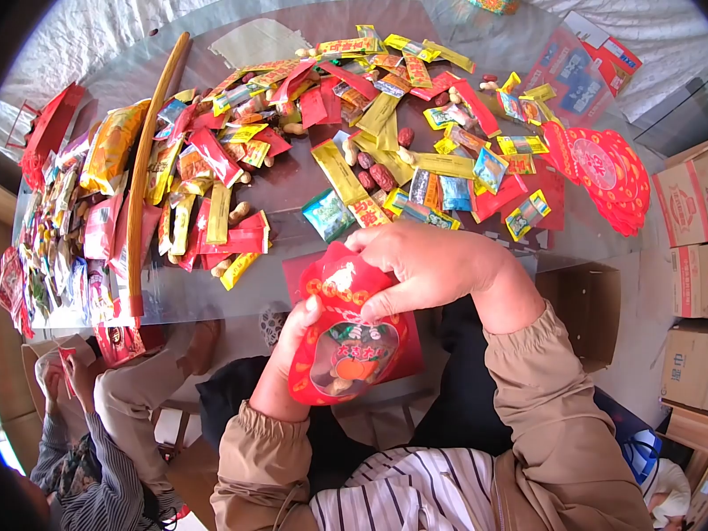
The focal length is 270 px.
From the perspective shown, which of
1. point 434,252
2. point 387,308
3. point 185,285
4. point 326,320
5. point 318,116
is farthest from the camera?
point 185,285

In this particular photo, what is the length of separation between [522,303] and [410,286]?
111 millimetres

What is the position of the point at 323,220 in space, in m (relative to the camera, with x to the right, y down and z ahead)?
(-0.037, -0.056, 0.332)

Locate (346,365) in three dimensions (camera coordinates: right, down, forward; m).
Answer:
(-0.009, 0.106, 0.276)

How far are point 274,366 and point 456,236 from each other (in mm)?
228

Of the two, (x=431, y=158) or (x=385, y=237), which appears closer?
(x=385, y=237)

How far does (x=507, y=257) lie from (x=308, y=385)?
0.767 ft

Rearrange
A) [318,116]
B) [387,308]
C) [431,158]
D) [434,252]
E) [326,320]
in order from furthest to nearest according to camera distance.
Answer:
[431,158]
[318,116]
[326,320]
[387,308]
[434,252]

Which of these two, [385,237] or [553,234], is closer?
[385,237]

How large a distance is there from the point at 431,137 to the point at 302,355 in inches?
13.04

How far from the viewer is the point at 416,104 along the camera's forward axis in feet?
1.184

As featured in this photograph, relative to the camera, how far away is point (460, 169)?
0.336m

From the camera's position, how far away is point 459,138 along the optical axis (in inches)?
13.46

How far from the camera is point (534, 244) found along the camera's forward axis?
0.795m

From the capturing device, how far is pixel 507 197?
0.341 metres

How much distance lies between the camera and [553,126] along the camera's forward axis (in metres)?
0.350

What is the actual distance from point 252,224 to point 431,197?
23.4 centimetres

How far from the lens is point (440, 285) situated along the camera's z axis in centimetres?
20.8

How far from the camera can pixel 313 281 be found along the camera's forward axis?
23.7 cm

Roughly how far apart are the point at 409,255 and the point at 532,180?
31.37 inches

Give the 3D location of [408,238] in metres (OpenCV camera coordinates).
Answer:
(0.042, -0.021, 0.210)

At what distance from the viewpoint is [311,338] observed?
0.245 m

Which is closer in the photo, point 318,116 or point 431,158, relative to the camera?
point 318,116
